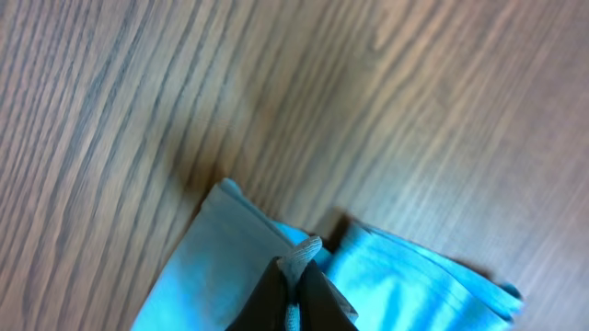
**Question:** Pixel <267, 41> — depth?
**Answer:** 154 millimetres

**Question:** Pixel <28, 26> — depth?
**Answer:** 137 millimetres

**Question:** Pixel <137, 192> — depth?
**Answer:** 159 millimetres

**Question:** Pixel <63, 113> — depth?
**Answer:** 146 millimetres

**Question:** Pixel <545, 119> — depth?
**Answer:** 187 millimetres

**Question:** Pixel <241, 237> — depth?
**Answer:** 161 millimetres

